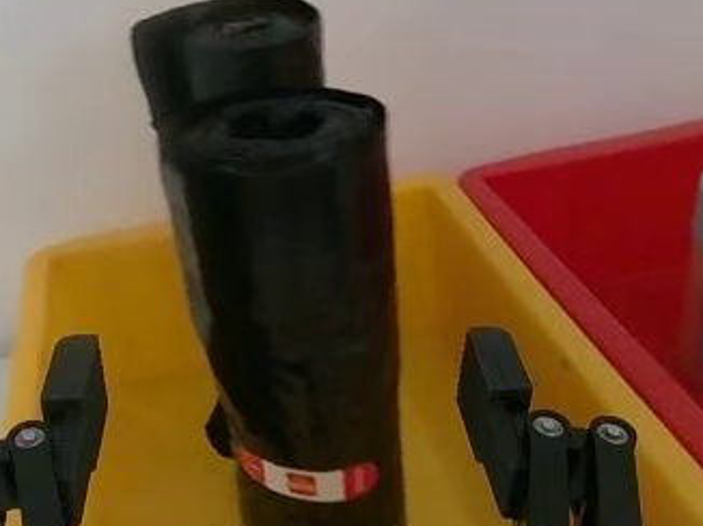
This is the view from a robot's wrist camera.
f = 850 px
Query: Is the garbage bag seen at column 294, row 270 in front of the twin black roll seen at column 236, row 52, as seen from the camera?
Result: Yes.
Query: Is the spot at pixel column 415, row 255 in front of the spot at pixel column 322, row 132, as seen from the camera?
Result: No.
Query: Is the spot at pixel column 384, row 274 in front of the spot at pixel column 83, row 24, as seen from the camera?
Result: Yes.
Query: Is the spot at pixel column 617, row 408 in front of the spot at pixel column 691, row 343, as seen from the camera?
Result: Yes.
